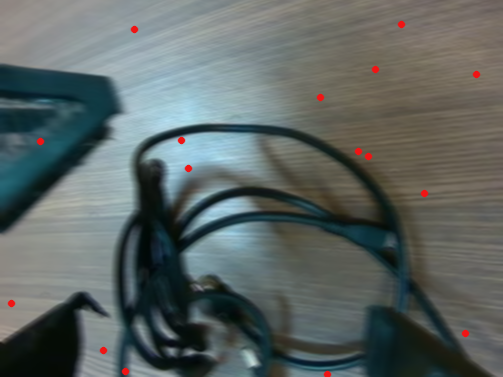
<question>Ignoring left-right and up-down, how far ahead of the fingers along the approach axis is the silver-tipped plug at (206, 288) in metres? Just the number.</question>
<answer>0.17</answer>
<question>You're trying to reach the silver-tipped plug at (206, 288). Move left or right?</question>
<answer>left</answer>
